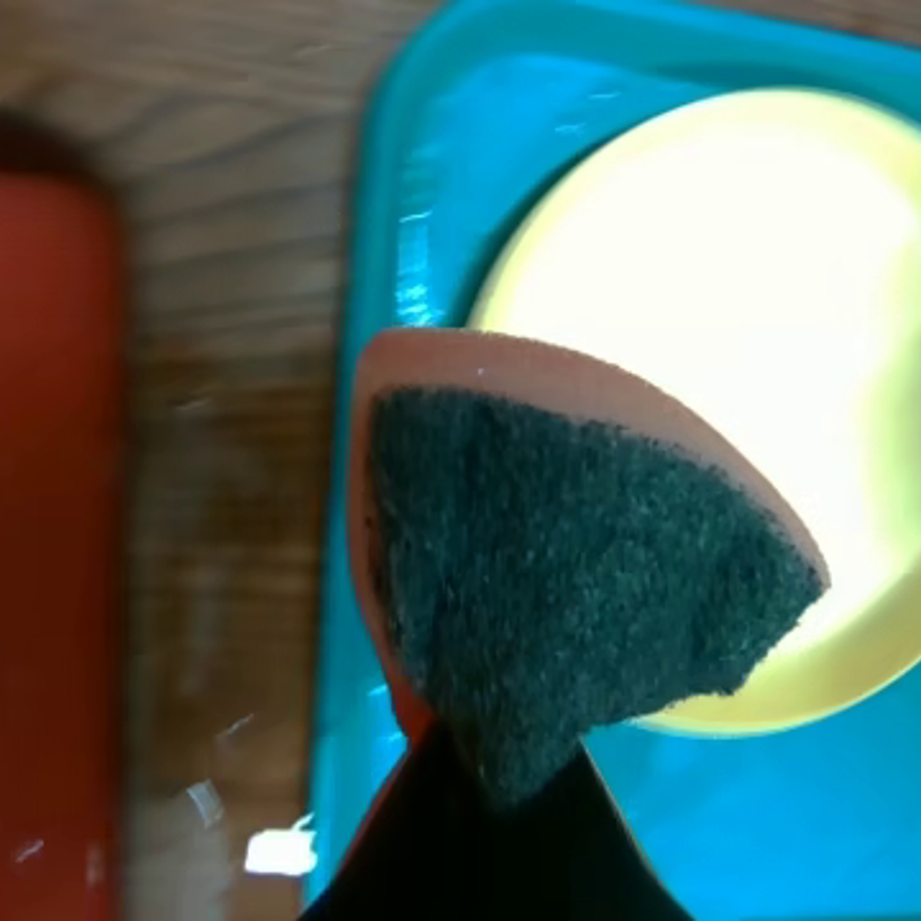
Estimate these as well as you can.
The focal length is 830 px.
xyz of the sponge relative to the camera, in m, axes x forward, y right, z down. (0.079, 0.009, 0.012)
